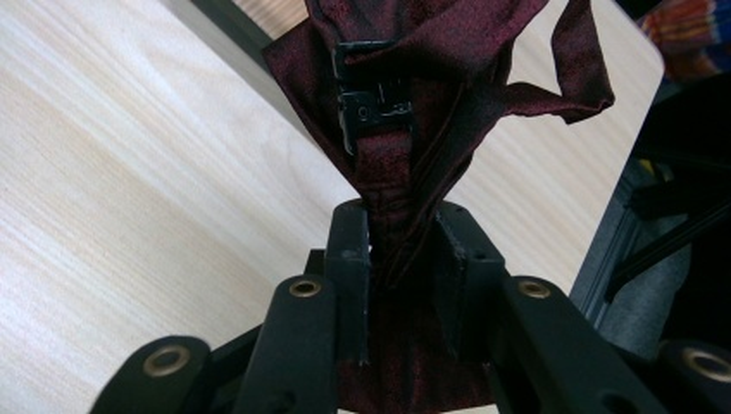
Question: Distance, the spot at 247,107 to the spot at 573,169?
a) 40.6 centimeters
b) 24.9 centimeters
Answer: b

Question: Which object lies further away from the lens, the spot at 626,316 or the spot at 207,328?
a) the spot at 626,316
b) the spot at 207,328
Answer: a

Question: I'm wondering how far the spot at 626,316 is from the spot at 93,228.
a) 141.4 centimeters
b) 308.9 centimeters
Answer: a

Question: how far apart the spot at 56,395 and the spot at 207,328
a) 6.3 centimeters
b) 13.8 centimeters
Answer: a

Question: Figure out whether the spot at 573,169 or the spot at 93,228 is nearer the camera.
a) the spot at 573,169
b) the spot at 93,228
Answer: b

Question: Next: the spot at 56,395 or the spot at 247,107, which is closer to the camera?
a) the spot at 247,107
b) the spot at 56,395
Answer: b

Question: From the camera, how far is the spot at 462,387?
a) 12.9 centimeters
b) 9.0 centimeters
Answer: b

